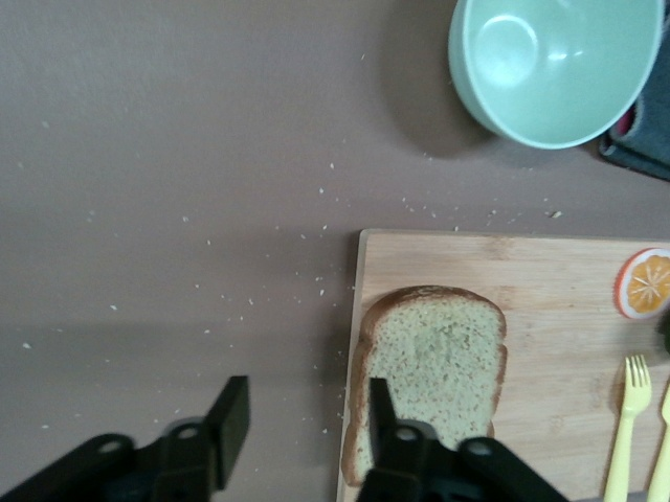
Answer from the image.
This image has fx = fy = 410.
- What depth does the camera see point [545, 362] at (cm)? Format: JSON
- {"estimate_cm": 31.3}
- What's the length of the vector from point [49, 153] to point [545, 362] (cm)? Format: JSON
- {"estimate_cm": 36.3}
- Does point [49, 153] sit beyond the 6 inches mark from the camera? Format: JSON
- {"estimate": true}
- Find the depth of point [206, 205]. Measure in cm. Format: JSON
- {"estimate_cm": 24.8}
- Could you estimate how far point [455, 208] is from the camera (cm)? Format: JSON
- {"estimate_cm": 28.3}
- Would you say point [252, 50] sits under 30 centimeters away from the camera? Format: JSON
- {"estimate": true}
